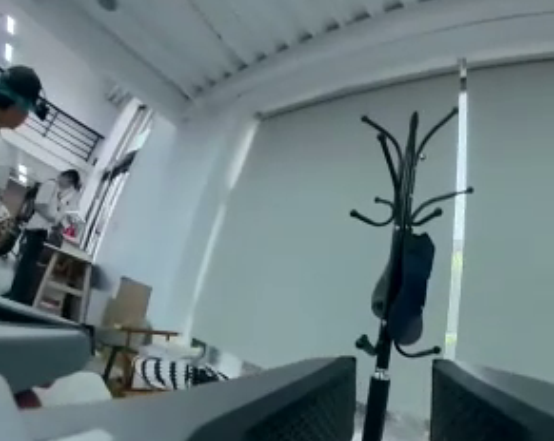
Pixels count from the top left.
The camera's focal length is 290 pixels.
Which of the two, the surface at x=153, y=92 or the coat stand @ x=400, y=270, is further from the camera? The surface at x=153, y=92 is the more distant one.
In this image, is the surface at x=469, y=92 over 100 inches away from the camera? no
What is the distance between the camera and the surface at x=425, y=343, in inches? Its depth is about 38.1 inches.
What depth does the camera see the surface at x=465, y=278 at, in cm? 93.7 centimetres.
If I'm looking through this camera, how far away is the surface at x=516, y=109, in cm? Roughly 98.0 centimetres.
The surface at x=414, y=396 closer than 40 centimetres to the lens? no
